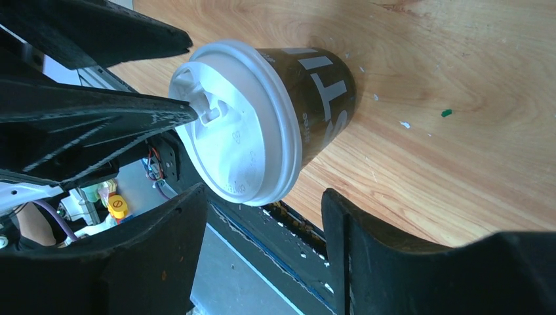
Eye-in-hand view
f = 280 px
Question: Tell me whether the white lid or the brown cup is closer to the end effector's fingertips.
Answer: the white lid

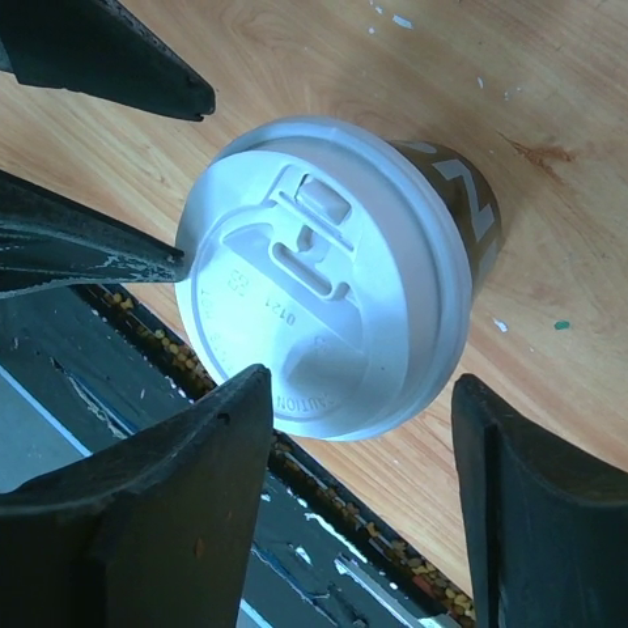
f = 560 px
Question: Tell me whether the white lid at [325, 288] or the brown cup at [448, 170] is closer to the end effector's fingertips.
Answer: the white lid

